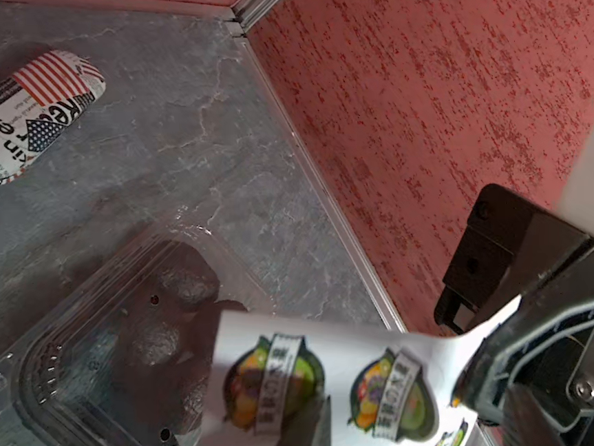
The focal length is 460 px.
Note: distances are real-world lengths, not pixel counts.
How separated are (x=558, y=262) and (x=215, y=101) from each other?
619 millimetres

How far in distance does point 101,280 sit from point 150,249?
55 mm

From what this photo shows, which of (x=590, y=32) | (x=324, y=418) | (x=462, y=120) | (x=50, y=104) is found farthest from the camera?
(x=462, y=120)

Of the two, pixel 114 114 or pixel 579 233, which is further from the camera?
pixel 114 114

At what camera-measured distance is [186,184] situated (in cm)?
61.3

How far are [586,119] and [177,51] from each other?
0.590m

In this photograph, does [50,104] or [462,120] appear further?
[462,120]

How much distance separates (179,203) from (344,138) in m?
0.337

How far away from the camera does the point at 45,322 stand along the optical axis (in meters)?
0.404

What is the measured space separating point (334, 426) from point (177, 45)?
66.8cm

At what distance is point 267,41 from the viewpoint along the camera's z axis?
2.822 feet

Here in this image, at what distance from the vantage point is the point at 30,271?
477 millimetres

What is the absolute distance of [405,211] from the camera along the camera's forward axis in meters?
0.801

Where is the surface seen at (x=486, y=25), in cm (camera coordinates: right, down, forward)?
(28.0, -27.6, 62.3)

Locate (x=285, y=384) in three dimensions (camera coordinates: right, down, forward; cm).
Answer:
(-0.1, 2.9, 10.2)

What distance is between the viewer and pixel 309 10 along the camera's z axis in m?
0.790

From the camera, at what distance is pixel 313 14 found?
78.7 centimetres

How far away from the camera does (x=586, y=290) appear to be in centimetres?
12.6

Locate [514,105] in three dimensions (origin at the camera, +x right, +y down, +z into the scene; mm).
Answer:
(326, -164, 636)

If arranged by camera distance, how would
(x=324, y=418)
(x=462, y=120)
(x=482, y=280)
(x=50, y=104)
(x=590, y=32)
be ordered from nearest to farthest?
(x=324, y=418), (x=482, y=280), (x=50, y=104), (x=590, y=32), (x=462, y=120)

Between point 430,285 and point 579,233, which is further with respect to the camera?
point 430,285

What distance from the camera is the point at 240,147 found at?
2.284 ft

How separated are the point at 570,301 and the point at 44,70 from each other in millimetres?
524
